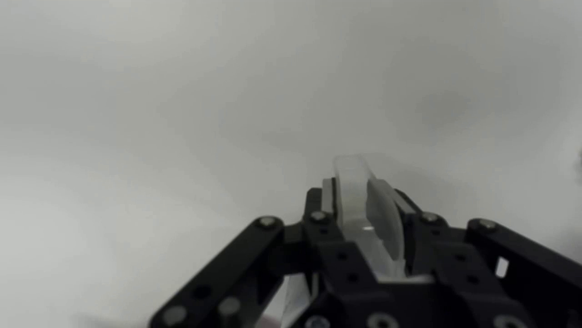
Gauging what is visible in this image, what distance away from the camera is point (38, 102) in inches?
8.26

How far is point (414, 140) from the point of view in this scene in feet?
0.71

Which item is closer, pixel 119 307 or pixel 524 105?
pixel 524 105

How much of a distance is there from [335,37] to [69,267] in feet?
0.82

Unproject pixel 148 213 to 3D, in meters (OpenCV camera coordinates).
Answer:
(-0.101, 0.034, 0.235)

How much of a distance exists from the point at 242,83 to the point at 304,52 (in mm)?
42

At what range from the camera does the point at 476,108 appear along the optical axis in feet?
0.69

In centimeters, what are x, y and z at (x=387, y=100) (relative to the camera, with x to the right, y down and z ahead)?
(6.0, -4.0, 20.9)

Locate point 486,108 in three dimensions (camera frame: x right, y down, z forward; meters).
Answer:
(0.123, -0.036, 0.211)

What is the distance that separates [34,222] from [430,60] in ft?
0.95

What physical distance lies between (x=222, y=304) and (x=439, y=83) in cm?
18.4

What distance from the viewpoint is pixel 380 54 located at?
0.20 meters

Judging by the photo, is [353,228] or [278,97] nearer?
[353,228]

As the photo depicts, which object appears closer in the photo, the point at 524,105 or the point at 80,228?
the point at 524,105

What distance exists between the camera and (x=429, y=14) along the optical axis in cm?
19.3

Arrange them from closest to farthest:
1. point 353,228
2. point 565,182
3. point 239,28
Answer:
point 353,228, point 239,28, point 565,182

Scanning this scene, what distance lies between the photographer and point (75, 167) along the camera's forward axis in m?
0.22

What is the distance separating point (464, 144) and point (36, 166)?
0.934 ft

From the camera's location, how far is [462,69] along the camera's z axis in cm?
20.3

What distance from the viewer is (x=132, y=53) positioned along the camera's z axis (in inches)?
7.89

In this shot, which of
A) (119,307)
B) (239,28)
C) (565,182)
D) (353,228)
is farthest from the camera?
(119,307)

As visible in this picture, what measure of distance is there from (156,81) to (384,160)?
0.505ft

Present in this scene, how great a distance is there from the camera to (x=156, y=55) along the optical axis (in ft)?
0.66
